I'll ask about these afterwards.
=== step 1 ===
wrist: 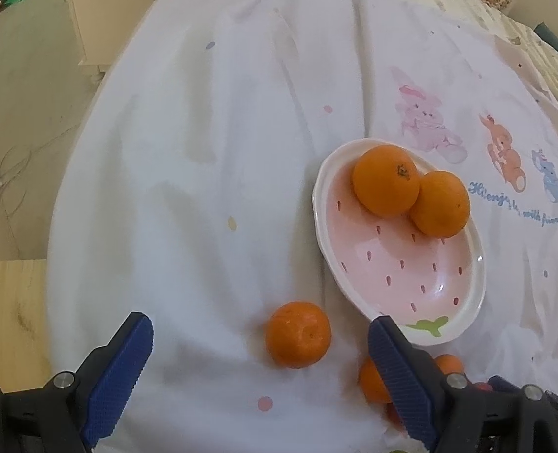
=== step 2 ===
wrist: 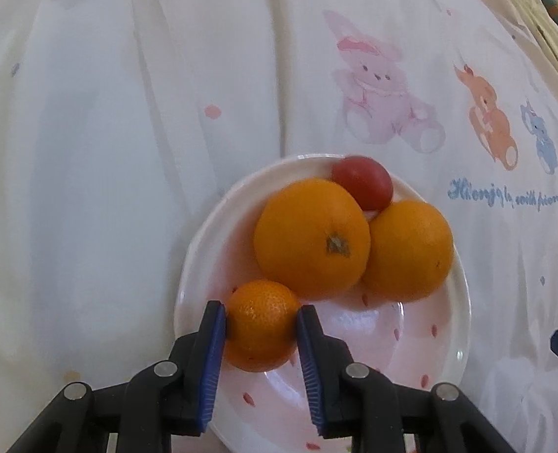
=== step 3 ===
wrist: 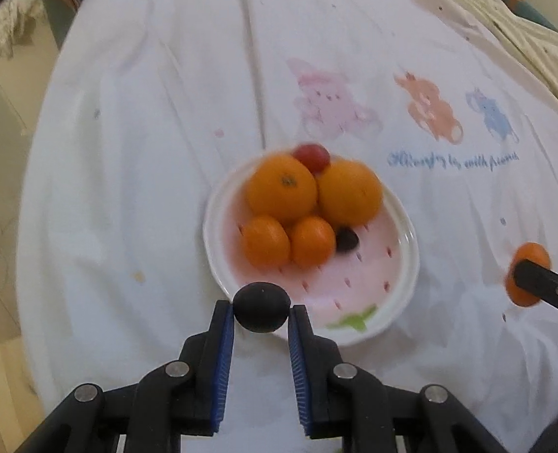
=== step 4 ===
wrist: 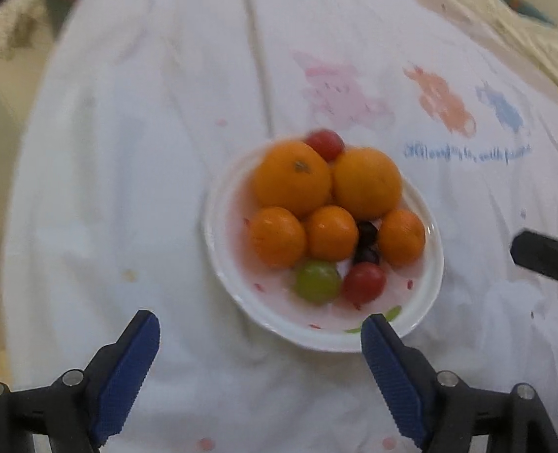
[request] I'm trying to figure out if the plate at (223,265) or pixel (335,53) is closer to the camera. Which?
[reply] the plate at (223,265)
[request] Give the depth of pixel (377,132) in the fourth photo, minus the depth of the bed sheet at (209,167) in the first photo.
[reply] 10.8cm
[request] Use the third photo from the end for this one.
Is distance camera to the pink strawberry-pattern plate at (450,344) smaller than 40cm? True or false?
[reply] true
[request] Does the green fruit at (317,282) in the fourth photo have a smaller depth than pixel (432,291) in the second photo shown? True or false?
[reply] false
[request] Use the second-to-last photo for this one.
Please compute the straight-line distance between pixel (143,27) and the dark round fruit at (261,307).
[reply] roughly 41.6cm
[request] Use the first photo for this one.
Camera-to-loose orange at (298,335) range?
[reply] roughly 17.5cm
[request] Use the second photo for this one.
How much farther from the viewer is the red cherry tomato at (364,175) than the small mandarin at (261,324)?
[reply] roughly 4.8cm
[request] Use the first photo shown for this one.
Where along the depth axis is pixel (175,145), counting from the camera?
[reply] roughly 21.5cm
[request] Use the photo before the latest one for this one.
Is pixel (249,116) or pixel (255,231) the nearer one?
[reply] pixel (255,231)
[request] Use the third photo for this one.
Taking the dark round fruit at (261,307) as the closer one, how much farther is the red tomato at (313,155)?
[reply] roughly 16.2cm
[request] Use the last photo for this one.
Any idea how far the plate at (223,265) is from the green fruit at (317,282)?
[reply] roughly 6.5cm
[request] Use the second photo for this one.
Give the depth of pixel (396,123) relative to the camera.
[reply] roughly 23.1cm
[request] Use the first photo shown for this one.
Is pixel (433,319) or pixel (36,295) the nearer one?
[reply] pixel (433,319)
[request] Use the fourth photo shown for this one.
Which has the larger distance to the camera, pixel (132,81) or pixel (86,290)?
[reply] pixel (132,81)
